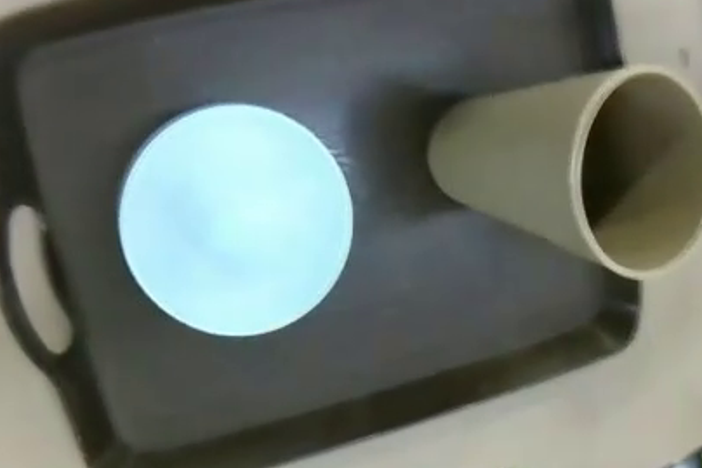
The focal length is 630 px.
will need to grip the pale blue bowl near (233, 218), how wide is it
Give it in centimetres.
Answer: 12 centimetres, roughly.
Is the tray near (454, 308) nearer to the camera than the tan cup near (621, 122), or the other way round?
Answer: It's the tan cup.
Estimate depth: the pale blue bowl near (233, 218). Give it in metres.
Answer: It's roughly 0.32 metres from the lens.
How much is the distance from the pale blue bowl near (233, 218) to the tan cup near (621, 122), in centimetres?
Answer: About 21 centimetres.
